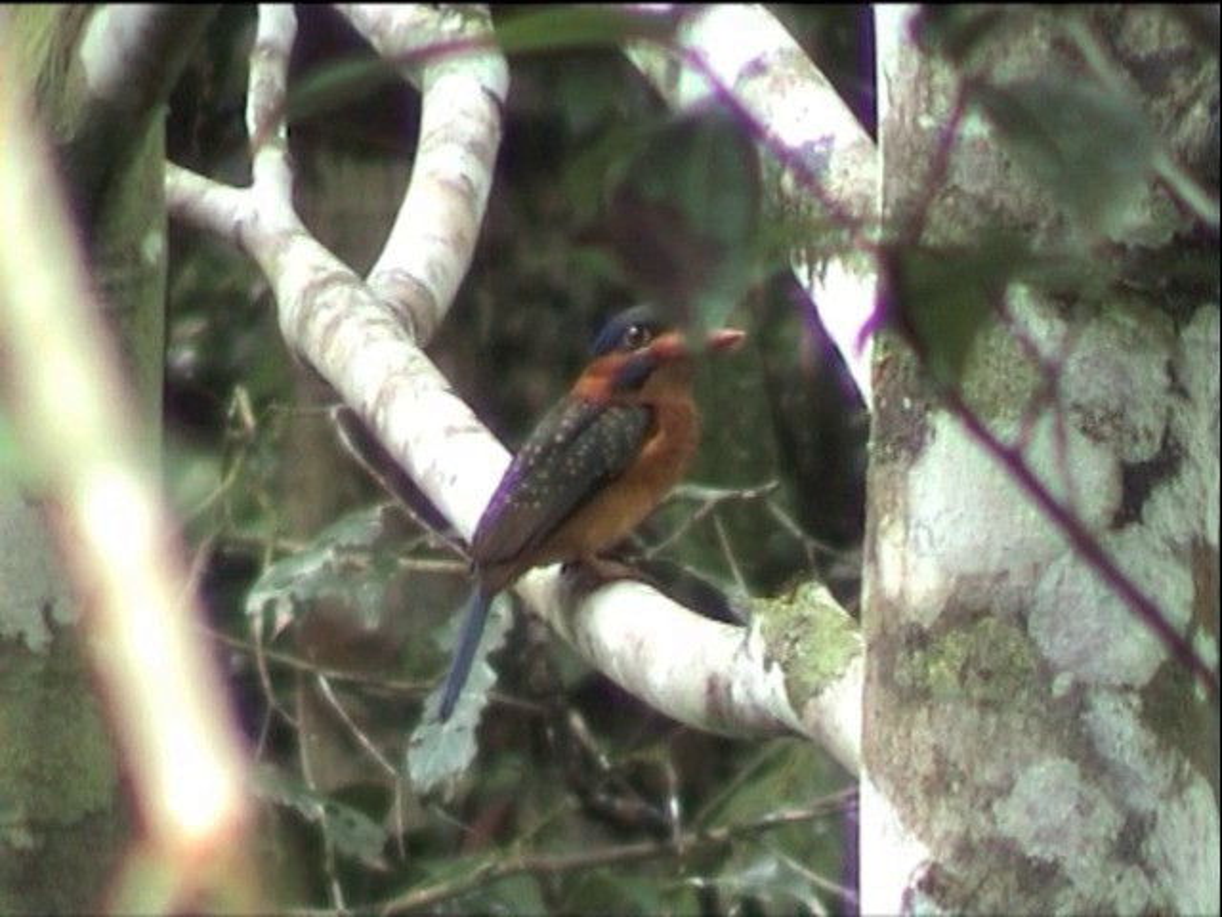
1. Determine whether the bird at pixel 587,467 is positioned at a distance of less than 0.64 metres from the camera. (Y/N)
N
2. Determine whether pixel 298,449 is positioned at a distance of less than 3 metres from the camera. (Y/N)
Y
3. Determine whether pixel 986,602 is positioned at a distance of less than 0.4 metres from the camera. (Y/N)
N
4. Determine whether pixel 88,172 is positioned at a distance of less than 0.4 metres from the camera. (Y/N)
N
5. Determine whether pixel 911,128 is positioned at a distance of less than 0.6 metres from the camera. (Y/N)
N
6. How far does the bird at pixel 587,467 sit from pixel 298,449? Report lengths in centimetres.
35.1 centimetres
